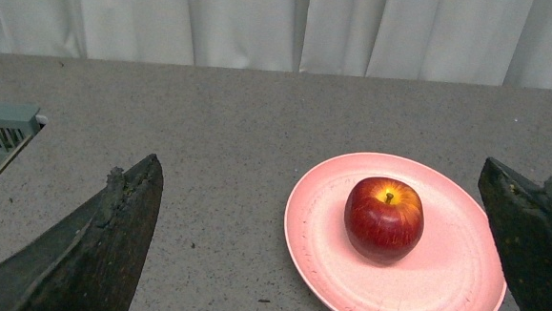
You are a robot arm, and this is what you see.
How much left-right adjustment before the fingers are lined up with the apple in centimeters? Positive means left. -8.7
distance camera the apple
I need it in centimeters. 35.5
